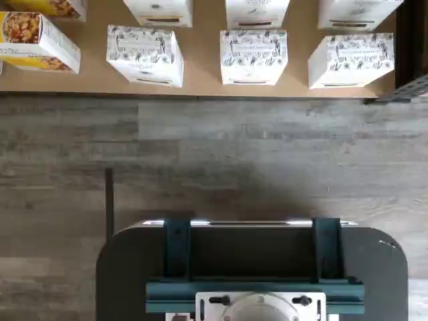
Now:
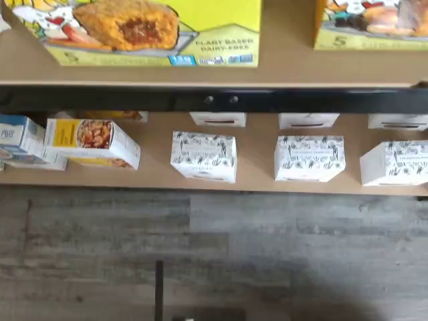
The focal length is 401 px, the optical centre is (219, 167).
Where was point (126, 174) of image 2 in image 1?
[67, 79]
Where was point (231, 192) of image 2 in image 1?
[179, 97]
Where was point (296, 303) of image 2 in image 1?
[243, 205]
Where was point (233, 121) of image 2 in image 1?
[178, 19]
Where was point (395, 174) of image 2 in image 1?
[336, 69]
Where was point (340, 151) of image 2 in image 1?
[283, 46]
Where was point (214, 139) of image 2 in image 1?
[152, 33]
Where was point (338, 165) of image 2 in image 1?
[280, 61]
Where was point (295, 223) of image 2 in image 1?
[244, 129]
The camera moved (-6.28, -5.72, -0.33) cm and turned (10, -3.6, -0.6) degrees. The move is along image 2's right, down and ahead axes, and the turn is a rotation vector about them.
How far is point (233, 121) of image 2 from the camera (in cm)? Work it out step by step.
In image 1: (178, 19)
Lens distortion: small
Corrected for the turn = (178, 19) rotated by (-10, 3.6, 0.6) degrees = (206, 95)
Disparity in x = 206 − 233 = -27 px
Pixels from centre = 206 − 219 = -13 px
Depth = (focal length × move right − pixels from centre × move ahead) / disparity = (401 × (-6.28) − (-13) × (-0.33)) / (-27) = (-2518.28 − 4.29) / (-27) = -2522.57 / (-27) = 93.4 cm
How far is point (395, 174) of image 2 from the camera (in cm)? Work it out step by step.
In image 1: (336, 69)
Lens distortion: small
Corrected for the turn = (336, 69) rotated by (-10, 3.6, 0.6) degrees = (361, 141)
Disparity in x = 361 − 395 = -34 px
Pixels from centre = 361 − 219 = 142 px
Depth = (focal length × move right − pixels from centre × move ahead) / disparity = (401 × (-6.28) − 142 × (-0.33)) / (-34) = (-2518.28 − (-46.86)) / (-34) = -2471.42 / (-34) = 72.7 cm
